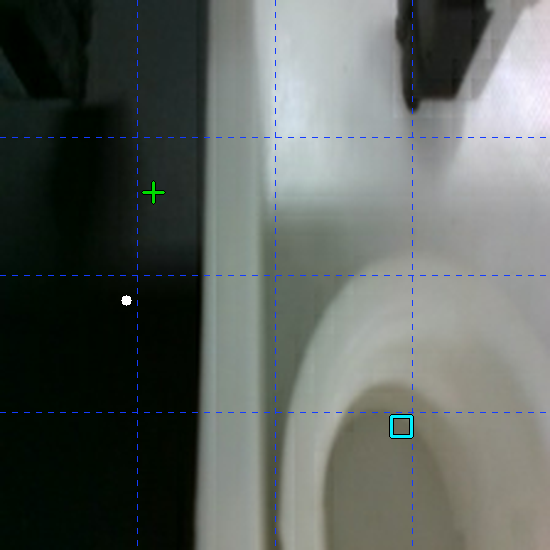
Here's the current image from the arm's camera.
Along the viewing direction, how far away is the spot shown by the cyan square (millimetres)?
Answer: 77
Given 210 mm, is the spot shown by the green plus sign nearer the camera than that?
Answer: Yes.
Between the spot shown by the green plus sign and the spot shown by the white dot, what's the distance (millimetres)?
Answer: 16
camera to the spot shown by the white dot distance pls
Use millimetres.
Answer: 86
